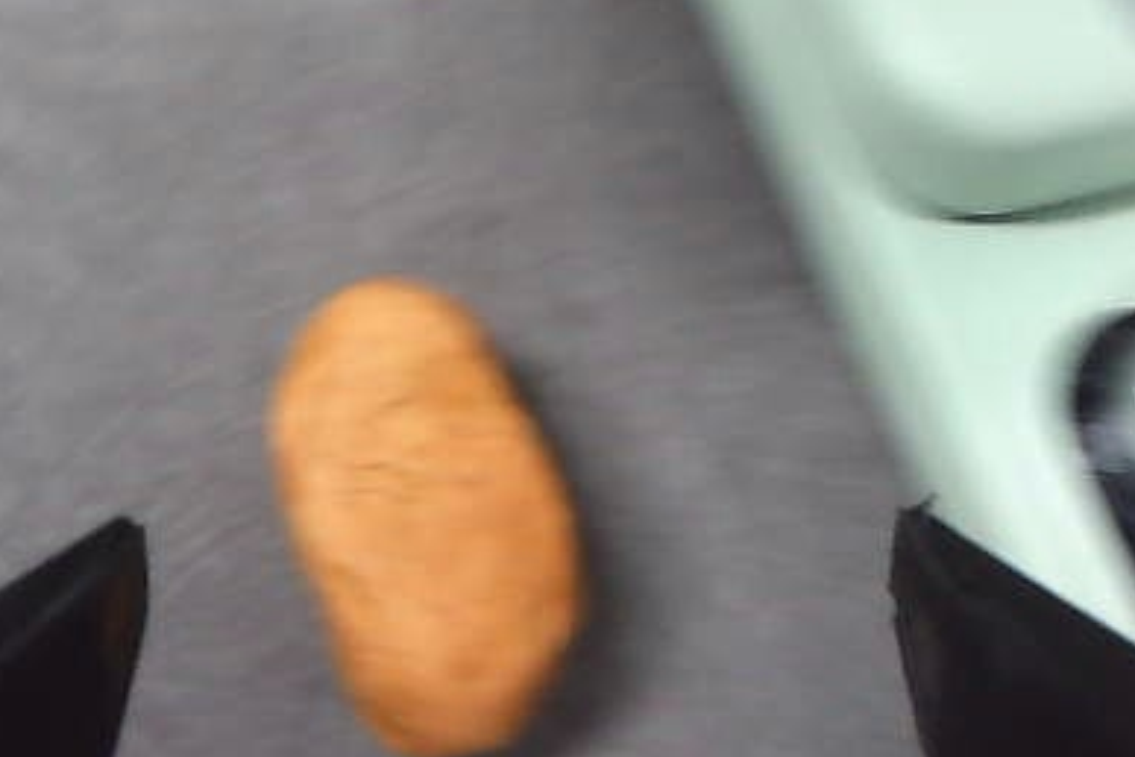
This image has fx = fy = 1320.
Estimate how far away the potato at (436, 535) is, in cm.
25.3
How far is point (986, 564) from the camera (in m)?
0.11
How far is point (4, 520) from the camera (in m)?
0.28
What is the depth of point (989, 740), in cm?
10.1
